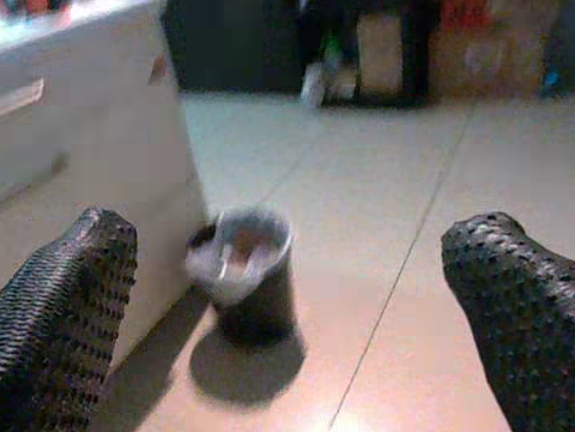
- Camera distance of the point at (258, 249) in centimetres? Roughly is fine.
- Around 115 cm
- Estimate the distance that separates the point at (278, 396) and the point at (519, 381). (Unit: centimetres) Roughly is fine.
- Around 100 cm
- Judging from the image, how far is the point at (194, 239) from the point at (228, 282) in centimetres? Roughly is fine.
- Around 21 cm
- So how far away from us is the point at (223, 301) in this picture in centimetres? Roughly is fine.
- Around 102 cm
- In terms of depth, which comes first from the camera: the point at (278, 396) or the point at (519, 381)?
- The point at (519, 381)
